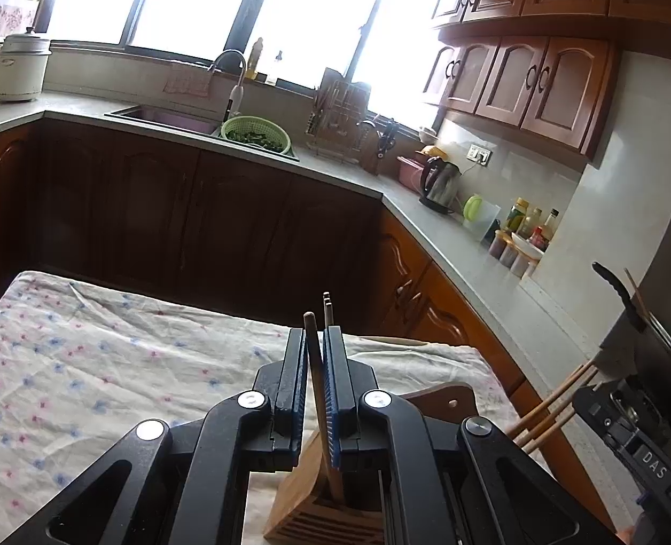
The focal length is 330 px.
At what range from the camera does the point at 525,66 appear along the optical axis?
3.041 feet

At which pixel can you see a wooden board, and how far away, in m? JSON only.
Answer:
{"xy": [454, 399], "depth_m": 0.198}

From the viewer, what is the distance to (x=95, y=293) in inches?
13.69

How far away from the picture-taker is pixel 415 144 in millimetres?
1778

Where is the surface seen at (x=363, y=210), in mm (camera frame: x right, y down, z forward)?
(113, -247, 1295)

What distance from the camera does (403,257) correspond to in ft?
3.517

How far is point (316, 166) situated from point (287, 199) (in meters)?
0.182

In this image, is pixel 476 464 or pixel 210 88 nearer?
pixel 476 464

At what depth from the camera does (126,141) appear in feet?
3.109

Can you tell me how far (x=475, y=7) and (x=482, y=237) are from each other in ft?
3.487

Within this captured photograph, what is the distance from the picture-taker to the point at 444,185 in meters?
1.388

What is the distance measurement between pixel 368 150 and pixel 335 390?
5.305 ft

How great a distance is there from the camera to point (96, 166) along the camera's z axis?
96.2cm

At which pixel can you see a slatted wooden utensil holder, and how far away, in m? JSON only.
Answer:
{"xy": [326, 511], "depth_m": 0.163}

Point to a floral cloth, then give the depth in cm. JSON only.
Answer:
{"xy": [59, 382], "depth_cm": 23.2}

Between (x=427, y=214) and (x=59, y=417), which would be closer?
(x=59, y=417)

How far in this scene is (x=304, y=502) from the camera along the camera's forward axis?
162mm

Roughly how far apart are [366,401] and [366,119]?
1.664m

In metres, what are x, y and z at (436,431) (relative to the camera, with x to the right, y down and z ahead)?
(0.026, 0.041, 0.076)

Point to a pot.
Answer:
(669,361)

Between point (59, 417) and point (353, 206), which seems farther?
point (353, 206)
